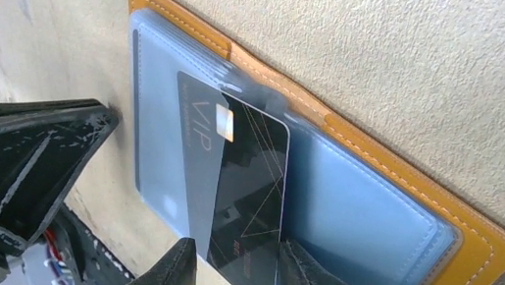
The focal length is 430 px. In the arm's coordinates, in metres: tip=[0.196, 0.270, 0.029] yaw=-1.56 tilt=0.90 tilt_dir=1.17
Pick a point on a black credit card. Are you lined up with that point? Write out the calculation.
Black credit card: at (237, 138)
Where the gripper would land, going straight down: (248, 238)
Gap right in the image ~ -0.005 m
Gap up in the image ~ 0.038 m
Image right, in the arm's axes = (cos(yaw), sin(yaw)) = (cos(-1.56), sin(-1.56)) = (0.011, -1.000)
Image up, in the arm's axes = (-sin(yaw), cos(yaw)) = (1.000, 0.011)
Move = gap right * image right + gap up * image up = -0.005 * (0.011, -1.000) + 0.038 * (1.000, 0.011) = (0.038, 0.005) m
Target = tip + move = (0.196, 0.270) + (0.038, 0.005) = (0.234, 0.275) m
Distance to move = sqrt(0.038**2 + 0.005**2) = 0.038 m
Lined up (within 0.02 m)? 0.038 >= 0.02, so no
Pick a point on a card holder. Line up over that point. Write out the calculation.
Card holder: at (482, 258)
Where the gripper would land, going straight down: (248, 238)
Gap right in the image ~ 0.069 m
Gap up in the image ~ 0.028 m, ignoring height (the point only appears below the landing spot because of the viewpoint)
Image right, in the arm's axes = (cos(yaw), sin(yaw)) = (cos(-1.56), sin(-1.56)) = (0.011, -1.000)
Image up, in the arm's axes = (-sin(yaw), cos(yaw)) = (1.000, 0.011)
Move = gap right * image right + gap up * image up = 0.069 * (0.011, -1.000) + 0.028 * (1.000, 0.011) = (0.029, -0.069) m
Target = tip + move = (0.196, 0.270) + (0.029, -0.069) = (0.225, 0.201) m
Distance to move = sqrt(0.029**2 + (-0.069)**2) = 0.075 m
Lined up to begin with (within 0.02 m)? 0.075 >= 0.02, so no
